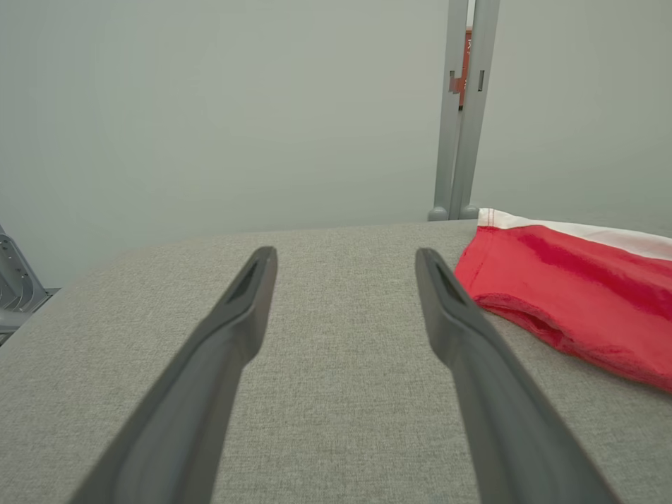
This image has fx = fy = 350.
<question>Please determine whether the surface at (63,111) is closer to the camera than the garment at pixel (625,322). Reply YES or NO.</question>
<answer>NO.</answer>
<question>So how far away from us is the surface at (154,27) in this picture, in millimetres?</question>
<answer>541</answer>
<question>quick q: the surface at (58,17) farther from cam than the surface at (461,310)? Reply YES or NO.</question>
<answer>YES.</answer>
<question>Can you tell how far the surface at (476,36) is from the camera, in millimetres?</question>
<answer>549</answer>
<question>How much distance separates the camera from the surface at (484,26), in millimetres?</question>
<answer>541</answer>
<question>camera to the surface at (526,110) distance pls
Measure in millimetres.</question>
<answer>610</answer>
